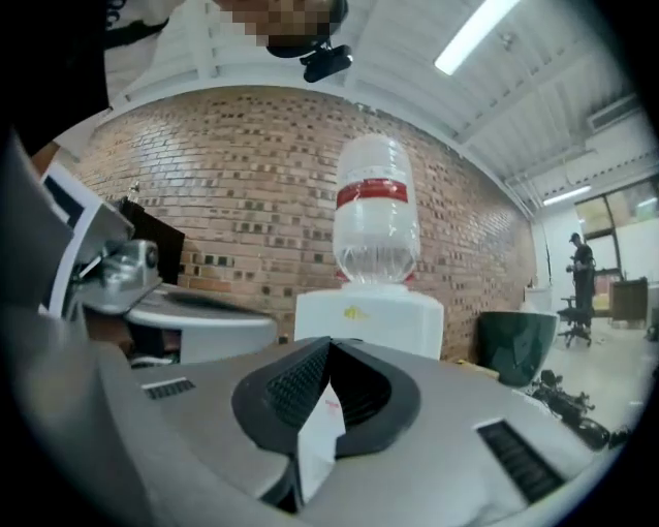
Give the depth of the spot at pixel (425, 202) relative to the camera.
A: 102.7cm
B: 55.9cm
A: 102.7cm
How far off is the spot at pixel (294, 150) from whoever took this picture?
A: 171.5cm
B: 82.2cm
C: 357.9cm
B: 82.2cm
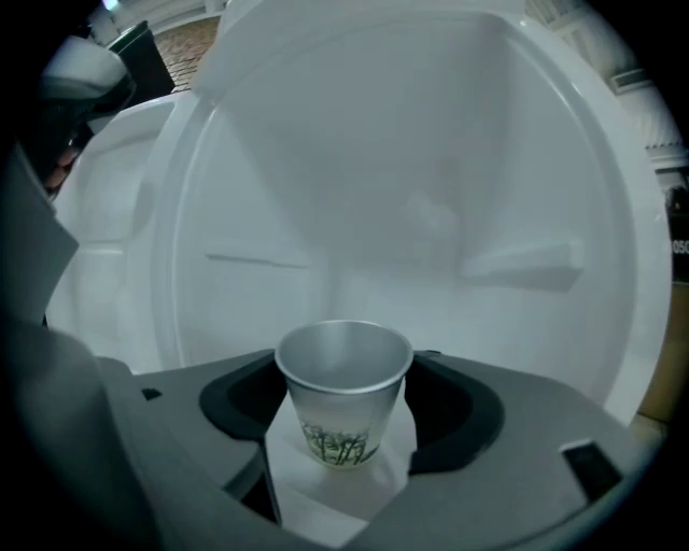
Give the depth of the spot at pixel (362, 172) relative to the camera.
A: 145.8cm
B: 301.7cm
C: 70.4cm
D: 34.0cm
D: 34.0cm
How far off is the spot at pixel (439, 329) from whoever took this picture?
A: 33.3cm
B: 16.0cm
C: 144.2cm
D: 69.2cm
A: 33.3cm
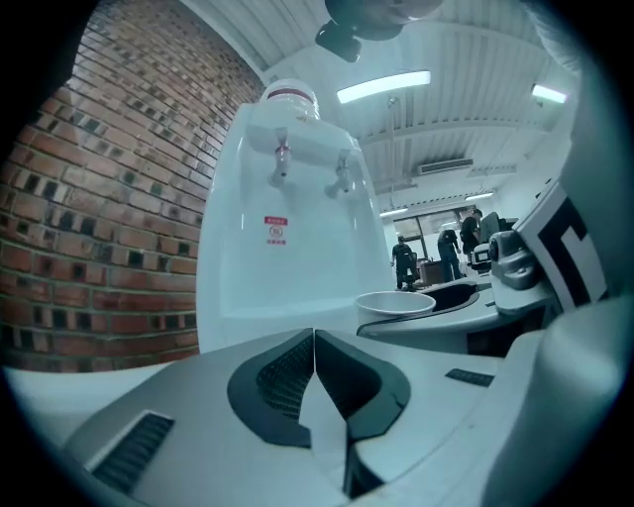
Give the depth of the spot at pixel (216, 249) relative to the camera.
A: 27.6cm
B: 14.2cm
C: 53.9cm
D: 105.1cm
B: 14.2cm
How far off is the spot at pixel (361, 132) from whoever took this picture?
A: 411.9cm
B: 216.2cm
B: 216.2cm
